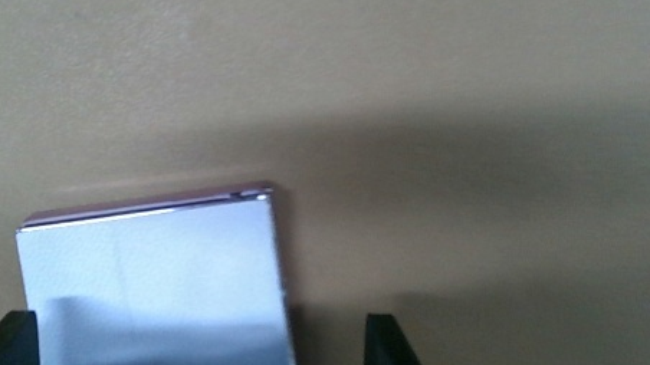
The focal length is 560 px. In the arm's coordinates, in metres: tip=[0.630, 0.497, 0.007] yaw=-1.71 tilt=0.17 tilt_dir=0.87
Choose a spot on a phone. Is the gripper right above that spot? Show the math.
Phone: pixel (153, 295)
Spot straight below the gripper: (208, 328)
Gap right in the picture ≈ -0.012 m
Gap up in the picture ≈ 0.013 m
Picture right, in the arm's axes = (cos(yaw), sin(yaw)) = (cos(-1.71), sin(-1.71)) = (-0.139, -0.990)
Picture up, in the arm's axes = (-sin(yaw), cos(yaw)) = (0.990, -0.139)
Move = gap right * picture right + gap up * picture up = -0.012 * (-0.139, -0.990) + 0.013 * (0.990, -0.139) = (0.015, 0.010) m
Target = tip + move = (0.630, 0.497) + (0.015, 0.010) = (0.645, 0.507) m
Length of the move = sqrt(0.015^2 + 0.010^2) = 0.018 m
Lined up (within 0.02 m)? 0.018 < 0.02, so yes
